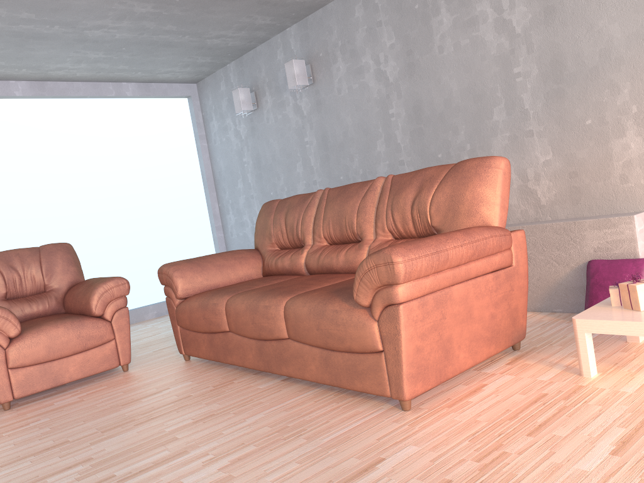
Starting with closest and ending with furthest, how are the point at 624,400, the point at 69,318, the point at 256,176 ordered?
the point at 624,400 < the point at 69,318 < the point at 256,176

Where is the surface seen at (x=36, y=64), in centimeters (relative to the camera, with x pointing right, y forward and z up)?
(-246, 480, 152)

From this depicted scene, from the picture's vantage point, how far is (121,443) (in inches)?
93.2

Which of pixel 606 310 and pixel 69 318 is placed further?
pixel 69 318

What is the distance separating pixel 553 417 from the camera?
1.92 meters

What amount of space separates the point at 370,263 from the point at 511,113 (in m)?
1.89

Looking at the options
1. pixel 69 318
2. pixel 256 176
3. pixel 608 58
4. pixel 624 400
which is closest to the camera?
pixel 624 400

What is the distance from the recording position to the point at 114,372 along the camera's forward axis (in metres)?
3.69

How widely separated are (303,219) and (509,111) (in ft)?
4.80

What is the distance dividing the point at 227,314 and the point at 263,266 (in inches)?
32.6

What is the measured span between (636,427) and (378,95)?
311cm

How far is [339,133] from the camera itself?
4.69m

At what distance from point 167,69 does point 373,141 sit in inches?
97.1

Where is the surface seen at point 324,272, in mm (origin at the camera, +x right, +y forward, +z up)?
(13, 3321, -185)

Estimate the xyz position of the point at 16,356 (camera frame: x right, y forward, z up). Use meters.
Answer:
(-1.76, 3.22, -0.66)

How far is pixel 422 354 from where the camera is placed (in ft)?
7.19

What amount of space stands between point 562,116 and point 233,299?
2.17 metres

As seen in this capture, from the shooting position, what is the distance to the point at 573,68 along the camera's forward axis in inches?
124

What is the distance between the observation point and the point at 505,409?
80.8 inches

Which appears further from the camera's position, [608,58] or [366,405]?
[608,58]

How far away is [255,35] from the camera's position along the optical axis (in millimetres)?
5019

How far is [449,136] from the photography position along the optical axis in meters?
3.87
